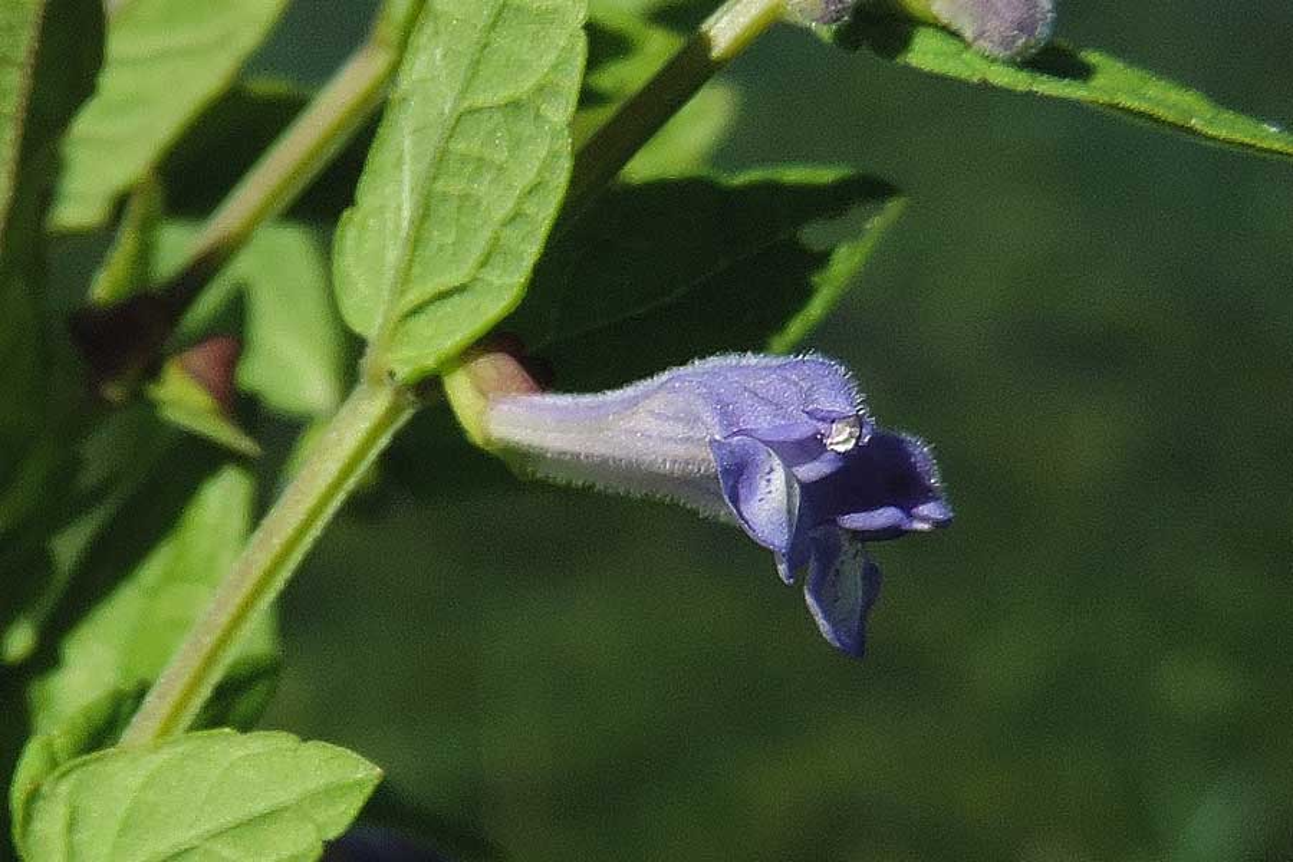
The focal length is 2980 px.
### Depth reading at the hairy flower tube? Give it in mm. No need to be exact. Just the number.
108

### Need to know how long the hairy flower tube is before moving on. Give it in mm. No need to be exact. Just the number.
19

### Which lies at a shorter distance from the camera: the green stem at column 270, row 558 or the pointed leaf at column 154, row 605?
green stem

